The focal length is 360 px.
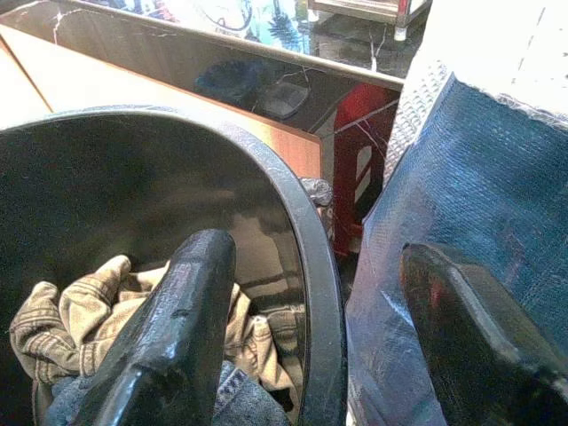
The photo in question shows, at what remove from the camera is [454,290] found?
73mm

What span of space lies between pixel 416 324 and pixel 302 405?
0.037m

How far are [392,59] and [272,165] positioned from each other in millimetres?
237

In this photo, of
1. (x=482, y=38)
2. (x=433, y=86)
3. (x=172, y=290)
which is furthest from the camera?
(x=433, y=86)

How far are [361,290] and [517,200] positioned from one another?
0.266 m

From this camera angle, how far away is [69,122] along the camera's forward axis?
0.217 meters

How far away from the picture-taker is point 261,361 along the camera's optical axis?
0.242m

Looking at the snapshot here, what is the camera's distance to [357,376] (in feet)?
1.655

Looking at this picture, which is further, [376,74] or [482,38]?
[376,74]

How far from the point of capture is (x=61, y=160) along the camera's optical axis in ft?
0.772

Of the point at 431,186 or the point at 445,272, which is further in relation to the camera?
the point at 431,186

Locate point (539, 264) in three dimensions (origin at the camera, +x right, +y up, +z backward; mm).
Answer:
(153, -32, -216)

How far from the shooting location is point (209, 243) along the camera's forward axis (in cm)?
8.9

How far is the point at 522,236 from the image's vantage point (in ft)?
0.713

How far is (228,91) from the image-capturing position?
0.477 metres

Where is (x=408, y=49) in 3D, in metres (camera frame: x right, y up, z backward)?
(0.116, 0.154, -0.341)

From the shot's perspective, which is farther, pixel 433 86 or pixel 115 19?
pixel 115 19

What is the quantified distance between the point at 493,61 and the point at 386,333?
29.7cm

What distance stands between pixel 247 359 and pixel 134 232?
137 mm

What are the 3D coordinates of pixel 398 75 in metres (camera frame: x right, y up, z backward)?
(0.099, 0.121, -0.320)

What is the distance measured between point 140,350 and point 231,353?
0.198 meters

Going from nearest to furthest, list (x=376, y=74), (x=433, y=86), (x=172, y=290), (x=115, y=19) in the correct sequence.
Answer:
(x=172, y=290) < (x=433, y=86) < (x=376, y=74) < (x=115, y=19)

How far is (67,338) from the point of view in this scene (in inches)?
9.76
